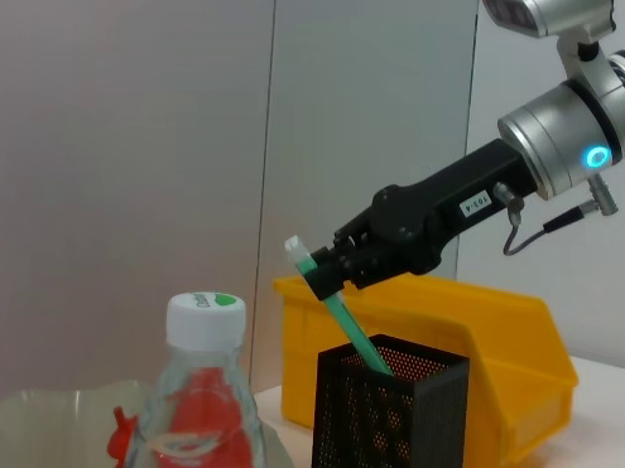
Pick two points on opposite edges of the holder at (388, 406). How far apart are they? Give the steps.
True span ≈ 9.6 cm
Edges: (316, 401), (466, 401)
Span in pixels = 466 - 316 = 150 px
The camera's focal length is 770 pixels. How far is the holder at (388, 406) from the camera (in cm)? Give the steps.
Depth = focal length × true span / span in pixels = 770 × 9.6 / 150 = 49.3 cm
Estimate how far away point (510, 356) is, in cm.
66.0
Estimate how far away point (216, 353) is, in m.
0.30
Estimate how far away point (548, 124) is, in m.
0.45
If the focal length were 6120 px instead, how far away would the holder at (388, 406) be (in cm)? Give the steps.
Depth = focal length × true span / span in pixels = 6120 × 9.6 / 150 = 391.7 cm
